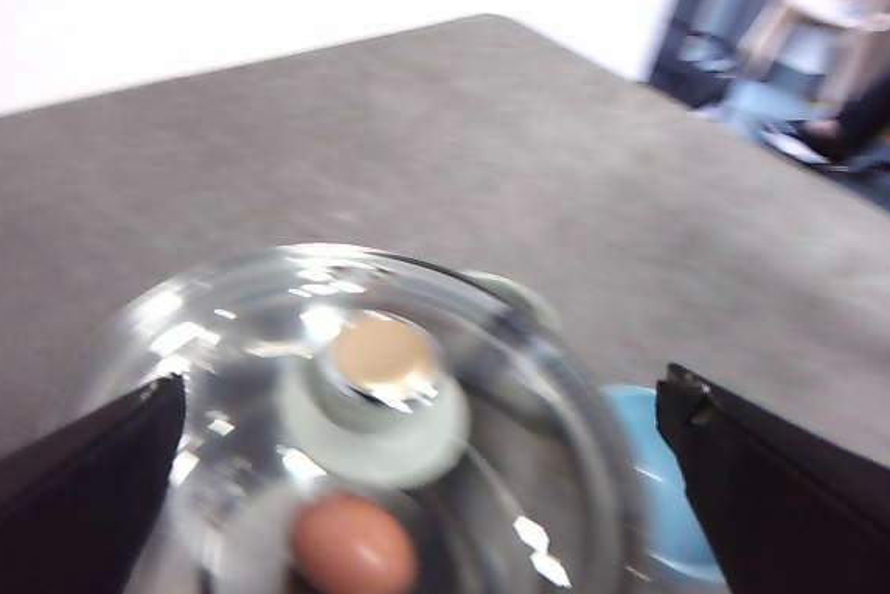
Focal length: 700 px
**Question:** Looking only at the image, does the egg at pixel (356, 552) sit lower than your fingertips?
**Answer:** yes

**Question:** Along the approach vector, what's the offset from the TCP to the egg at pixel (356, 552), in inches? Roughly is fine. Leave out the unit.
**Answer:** 5

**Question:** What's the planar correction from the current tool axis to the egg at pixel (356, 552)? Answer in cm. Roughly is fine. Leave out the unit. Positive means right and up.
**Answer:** -3, -16

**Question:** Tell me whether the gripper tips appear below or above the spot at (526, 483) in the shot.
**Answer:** above

